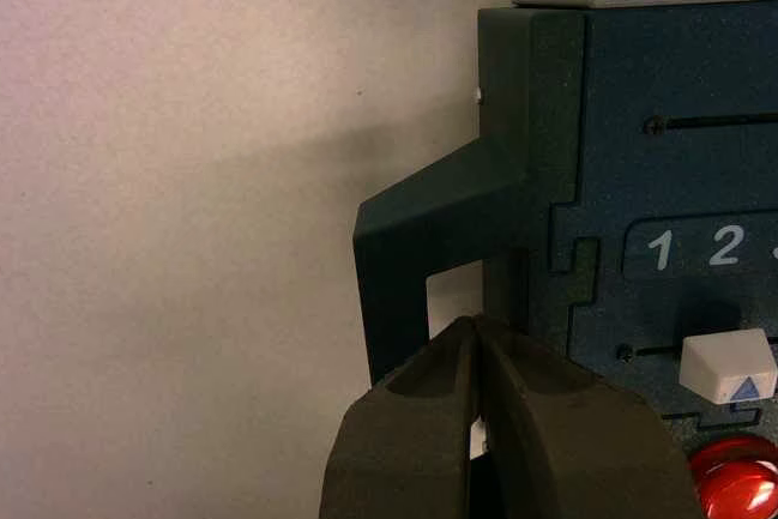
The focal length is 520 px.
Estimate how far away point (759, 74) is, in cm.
10.0
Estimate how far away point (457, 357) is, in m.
0.107
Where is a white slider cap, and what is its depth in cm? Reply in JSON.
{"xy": [712, 352], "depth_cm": 11.7}
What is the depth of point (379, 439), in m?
0.074
